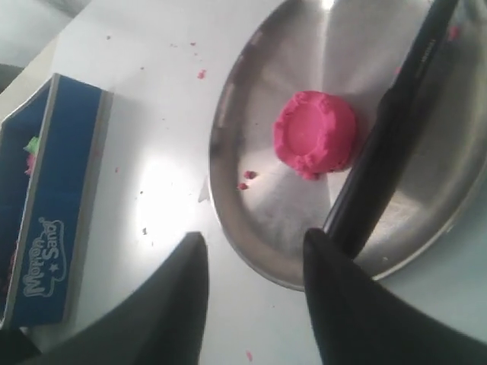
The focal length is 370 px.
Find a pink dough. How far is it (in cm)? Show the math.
Position in the image: (316, 131)
Edges: (303, 177), (326, 94)
Size in pixels = sqrt((326 - 303)**2 + (177 - 94)**2) = 86 px
Real size ~ 6.8 cm
Depth = focal length * real size / size in pixels = 370 * 6.8 / 86 = 29.3 cm
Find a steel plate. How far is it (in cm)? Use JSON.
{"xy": [251, 167], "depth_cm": 36.4}
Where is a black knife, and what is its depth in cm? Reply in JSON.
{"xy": [396, 128], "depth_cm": 24.8}
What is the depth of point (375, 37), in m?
0.299
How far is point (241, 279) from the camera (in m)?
0.338
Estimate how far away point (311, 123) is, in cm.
29.5
